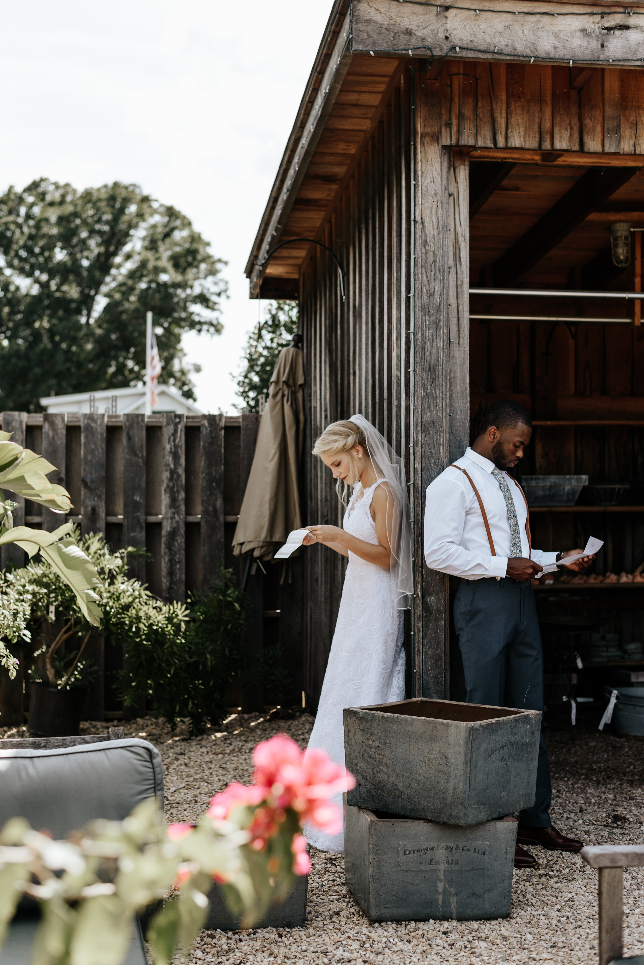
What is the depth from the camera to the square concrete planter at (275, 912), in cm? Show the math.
Edges: (209, 904), (306, 900)
Physical size across the view ~ 30.4 cm
Apparent size = sqrt((306 - 209)**2 + (904 - 900)**2) = 97 px
Focal length ~ 850 px
Distance = focal length * physical size / apparent size = 850 * 30.4 / 97 = 266.4 cm
